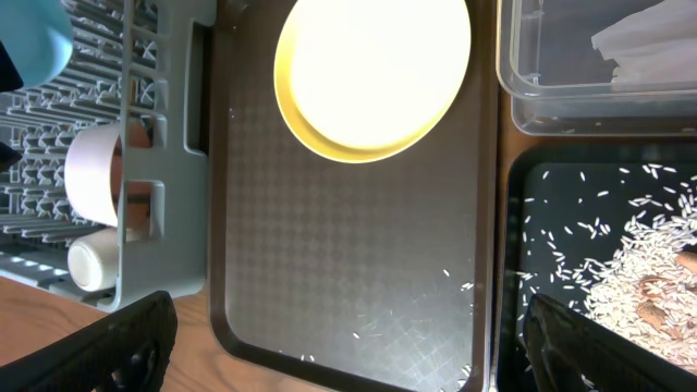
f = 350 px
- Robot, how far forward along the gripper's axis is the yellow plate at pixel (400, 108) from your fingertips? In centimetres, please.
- 24.1cm.
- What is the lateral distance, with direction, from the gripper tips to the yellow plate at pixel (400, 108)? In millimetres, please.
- 47mm to the right or so.
